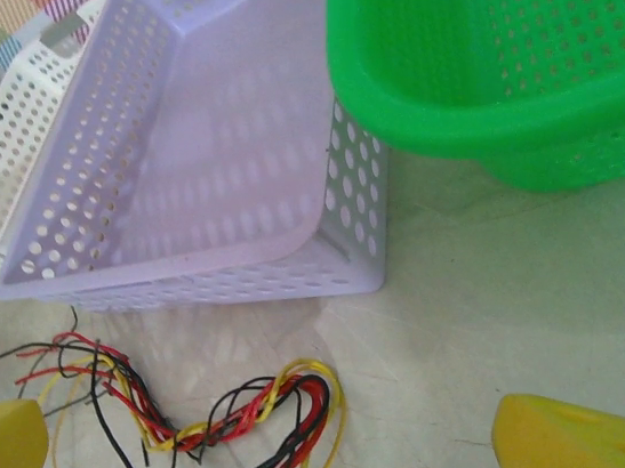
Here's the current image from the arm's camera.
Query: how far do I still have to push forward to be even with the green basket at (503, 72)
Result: 6.8in along the approach axis.
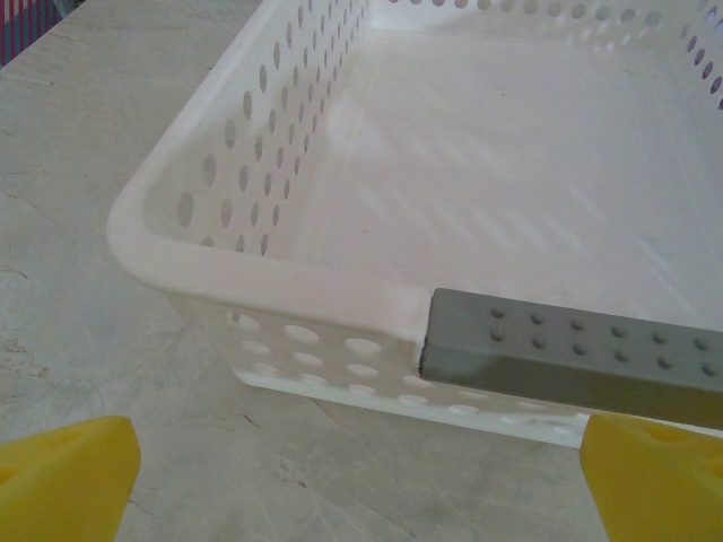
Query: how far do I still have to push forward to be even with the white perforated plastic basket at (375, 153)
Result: 6.3in along the approach axis.
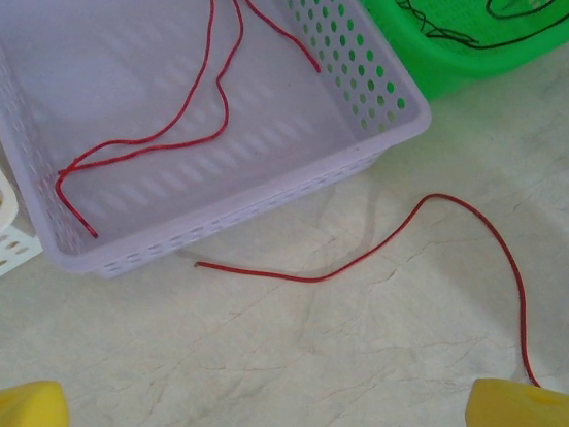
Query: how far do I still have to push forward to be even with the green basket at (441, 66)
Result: 9.0in along the approach axis.
